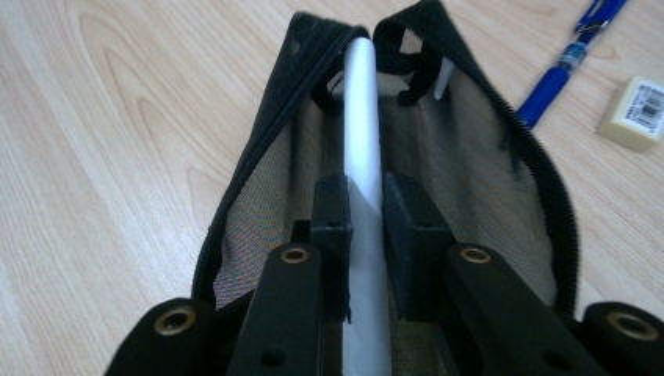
The depth of the white pen @ (360, 101) is 11 cm.
Looking at the eraser @ (636, 112) and the spot at pixel (44, 50), the one further back is the spot at pixel (44, 50).
Going straight from the blue pen @ (570, 55) to the spot at pixel (425, 207) covers 16 cm.
From the lens, the spot at pixel (505, 287) is about 6 cm away.
The blue pen @ (570, 55) sits 18 cm from the camera.
